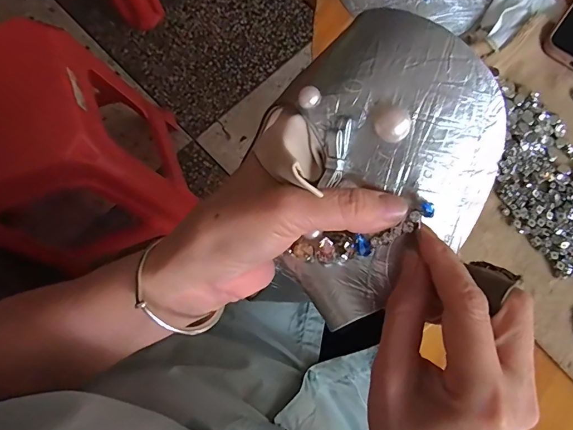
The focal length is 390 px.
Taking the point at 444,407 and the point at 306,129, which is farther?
the point at 306,129

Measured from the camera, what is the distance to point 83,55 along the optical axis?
2.596 ft

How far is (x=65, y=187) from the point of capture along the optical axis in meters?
0.742

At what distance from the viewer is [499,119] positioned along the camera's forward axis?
0.604 feet

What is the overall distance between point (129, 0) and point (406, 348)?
1.369 metres

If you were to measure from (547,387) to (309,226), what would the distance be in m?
0.267

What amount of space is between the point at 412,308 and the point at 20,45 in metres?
0.805

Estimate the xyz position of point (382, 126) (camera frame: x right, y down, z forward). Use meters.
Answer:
(0.047, -0.043, 0.185)

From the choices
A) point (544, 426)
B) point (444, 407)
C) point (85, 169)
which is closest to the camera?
point (444, 407)

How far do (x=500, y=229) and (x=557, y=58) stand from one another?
0.587 ft

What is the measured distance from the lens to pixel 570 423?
0.921 ft

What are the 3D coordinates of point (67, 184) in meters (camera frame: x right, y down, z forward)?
(-0.379, -0.052, 0.732)

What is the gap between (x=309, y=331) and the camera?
15.82 inches

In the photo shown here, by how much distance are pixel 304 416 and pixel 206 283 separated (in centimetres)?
18.7

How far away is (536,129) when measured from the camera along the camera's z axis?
337 mm

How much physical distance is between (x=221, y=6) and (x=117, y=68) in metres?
0.377

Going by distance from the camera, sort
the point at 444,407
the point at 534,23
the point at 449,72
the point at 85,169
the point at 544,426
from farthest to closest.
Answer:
the point at 85,169
the point at 534,23
the point at 544,426
the point at 449,72
the point at 444,407

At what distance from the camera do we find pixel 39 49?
71.9 centimetres

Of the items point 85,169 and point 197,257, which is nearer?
point 197,257

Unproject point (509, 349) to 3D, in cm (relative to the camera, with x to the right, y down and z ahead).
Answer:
(9.4, 5.7, 15.4)

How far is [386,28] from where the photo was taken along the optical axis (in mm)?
193

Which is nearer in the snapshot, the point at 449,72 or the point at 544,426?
the point at 449,72

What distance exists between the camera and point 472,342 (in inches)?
5.92
